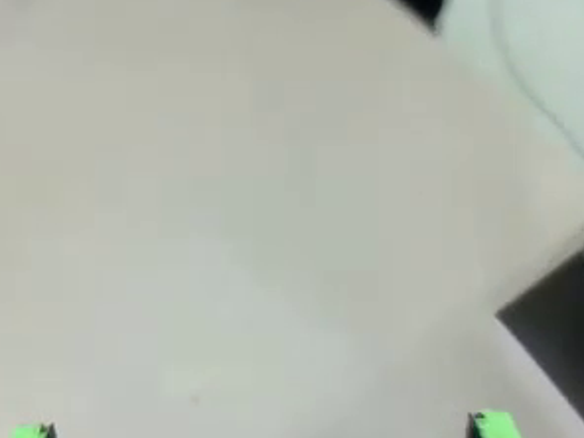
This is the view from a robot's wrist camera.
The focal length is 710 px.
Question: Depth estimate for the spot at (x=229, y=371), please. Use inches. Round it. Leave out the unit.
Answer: 17

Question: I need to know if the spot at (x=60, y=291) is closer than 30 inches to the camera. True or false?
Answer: True

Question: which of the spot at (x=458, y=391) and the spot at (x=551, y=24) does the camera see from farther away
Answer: spot at (x=551, y=24)

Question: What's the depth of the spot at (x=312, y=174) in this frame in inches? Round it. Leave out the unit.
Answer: 19

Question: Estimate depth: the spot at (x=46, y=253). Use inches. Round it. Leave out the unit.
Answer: 18

